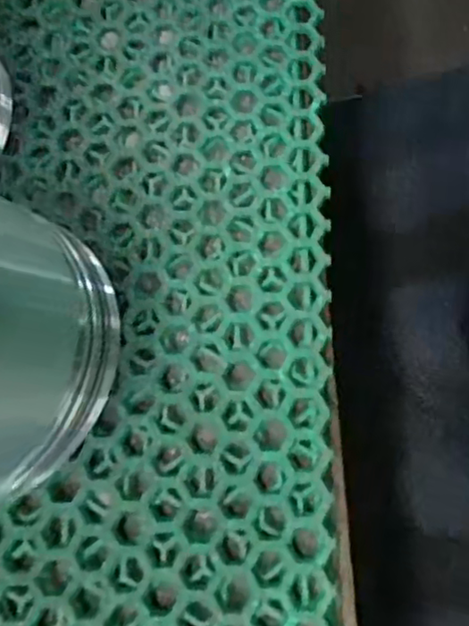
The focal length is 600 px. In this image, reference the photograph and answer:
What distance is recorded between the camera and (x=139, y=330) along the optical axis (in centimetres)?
21.5

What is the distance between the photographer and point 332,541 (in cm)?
19.2

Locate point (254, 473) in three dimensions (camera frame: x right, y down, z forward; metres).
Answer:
(0.008, 0.045, 0.201)

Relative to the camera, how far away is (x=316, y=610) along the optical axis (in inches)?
7.60

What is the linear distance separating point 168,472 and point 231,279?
61 mm

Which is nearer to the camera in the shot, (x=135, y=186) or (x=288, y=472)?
(x=288, y=472)

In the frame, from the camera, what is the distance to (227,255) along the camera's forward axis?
21.0 centimetres

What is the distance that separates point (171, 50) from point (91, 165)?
5.2 cm

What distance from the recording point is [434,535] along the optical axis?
0.358 m

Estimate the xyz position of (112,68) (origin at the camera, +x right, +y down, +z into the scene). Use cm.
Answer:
(-4.6, -9.4, 22.7)

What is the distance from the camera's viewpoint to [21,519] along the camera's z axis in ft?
0.711

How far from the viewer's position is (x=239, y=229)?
0.696ft

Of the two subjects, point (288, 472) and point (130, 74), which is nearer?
point (288, 472)

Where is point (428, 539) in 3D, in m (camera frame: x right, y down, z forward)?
(0.111, 0.122, 0.360)

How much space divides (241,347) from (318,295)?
0.030m

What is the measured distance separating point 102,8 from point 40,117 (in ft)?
0.160

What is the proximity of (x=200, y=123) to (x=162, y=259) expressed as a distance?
5.1cm

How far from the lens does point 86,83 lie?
0.745 feet

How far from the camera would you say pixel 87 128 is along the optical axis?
0.226 m

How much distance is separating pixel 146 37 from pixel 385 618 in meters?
0.325
